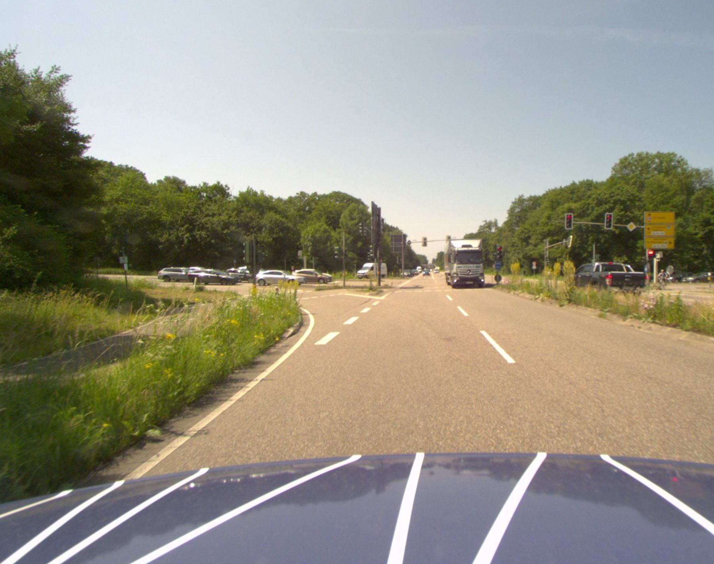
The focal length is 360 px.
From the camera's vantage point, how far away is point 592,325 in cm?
865

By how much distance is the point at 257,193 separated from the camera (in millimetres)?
72245

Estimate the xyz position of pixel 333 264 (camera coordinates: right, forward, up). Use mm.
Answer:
(-3358, 64340, 3126)

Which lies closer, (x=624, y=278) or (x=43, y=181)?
(x=624, y=278)

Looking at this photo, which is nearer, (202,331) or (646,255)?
(202,331)

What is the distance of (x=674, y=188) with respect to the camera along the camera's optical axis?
48945 millimetres

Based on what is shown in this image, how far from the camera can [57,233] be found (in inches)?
689

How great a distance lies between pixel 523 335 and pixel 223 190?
74927 millimetres

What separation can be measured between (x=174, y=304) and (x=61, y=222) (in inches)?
215

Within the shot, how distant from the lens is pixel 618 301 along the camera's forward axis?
943cm

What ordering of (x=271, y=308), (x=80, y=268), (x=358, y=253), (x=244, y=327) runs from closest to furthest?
(x=244, y=327) → (x=271, y=308) → (x=80, y=268) → (x=358, y=253)

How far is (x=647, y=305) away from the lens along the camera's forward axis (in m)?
7.89

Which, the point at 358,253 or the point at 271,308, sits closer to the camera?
the point at 271,308

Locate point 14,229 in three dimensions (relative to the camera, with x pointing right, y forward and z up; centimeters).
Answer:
(-1147, 1475, 182)

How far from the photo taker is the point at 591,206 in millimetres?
54059

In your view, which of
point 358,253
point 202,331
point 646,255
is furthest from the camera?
point 358,253

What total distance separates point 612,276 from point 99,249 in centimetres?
2495

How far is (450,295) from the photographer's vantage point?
1997 centimetres

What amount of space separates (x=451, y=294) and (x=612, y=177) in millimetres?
60352

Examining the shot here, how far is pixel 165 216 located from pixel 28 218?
46469 mm

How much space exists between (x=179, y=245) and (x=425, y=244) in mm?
37204

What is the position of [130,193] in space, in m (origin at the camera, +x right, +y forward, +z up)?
(-34.10, 63.08, 13.82)

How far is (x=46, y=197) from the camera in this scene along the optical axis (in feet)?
64.8
